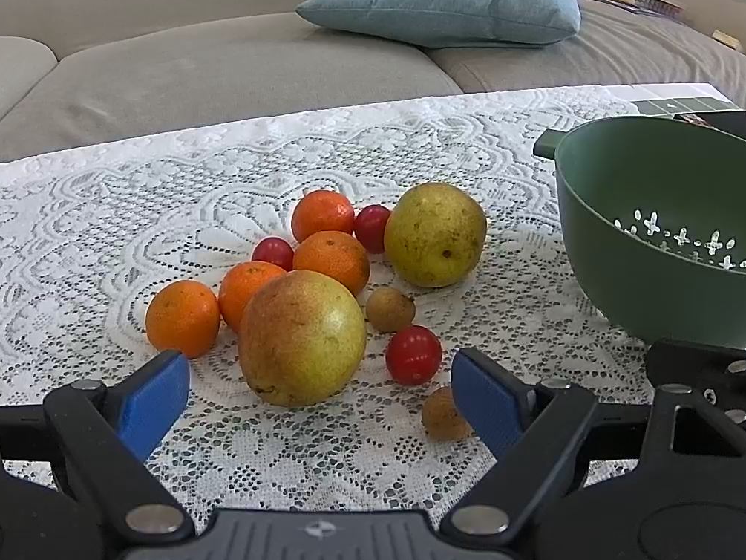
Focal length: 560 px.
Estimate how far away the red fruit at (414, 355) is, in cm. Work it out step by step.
Real size ≈ 3.0 cm
Edges: (388, 370), (439, 342)
Apparent size = sqrt((439 - 388)^2 + (370 - 342)^2) = 58 px
Depth = focal length * real size / apparent size = 560 * 3.0 / 58 = 29.0 cm
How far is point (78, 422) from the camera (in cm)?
8.2
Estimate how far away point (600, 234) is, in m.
0.255
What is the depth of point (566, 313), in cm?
31.4
